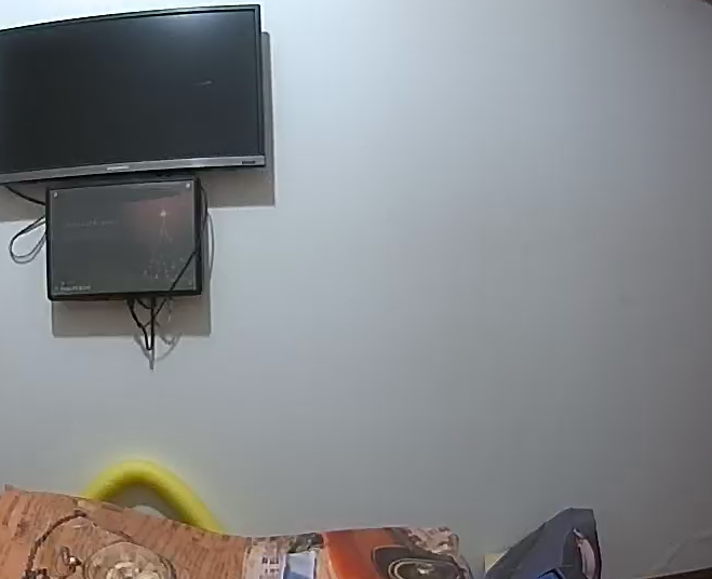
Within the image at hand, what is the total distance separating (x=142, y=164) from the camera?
5.186 ft

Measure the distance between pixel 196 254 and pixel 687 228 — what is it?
56.90 inches

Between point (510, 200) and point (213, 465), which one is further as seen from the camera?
point (510, 200)

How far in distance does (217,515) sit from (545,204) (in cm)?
122.5

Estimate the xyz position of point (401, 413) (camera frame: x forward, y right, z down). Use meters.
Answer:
(1.730, 0.122, 0.320)

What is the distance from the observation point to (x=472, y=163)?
177.4cm

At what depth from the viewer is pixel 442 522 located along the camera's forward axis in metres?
1.743

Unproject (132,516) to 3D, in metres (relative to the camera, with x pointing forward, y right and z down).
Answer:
(1.020, -0.368, 0.376)

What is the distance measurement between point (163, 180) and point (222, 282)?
0.975 ft

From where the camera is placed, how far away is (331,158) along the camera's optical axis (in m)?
1.718

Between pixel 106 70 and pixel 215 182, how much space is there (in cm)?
41.3

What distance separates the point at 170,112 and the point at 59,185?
13.07 inches

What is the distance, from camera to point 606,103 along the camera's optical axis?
6.048 ft

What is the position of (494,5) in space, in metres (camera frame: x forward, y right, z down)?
(1.801, 0.424, -0.828)

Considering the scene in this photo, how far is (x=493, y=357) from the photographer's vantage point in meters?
1.770

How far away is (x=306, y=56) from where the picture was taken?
171.8 centimetres

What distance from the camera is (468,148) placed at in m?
1.773

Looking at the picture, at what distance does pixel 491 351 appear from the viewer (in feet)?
5.805

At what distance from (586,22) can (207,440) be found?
1.644 meters

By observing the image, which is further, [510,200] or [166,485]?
[510,200]

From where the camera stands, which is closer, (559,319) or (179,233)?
(179,233)
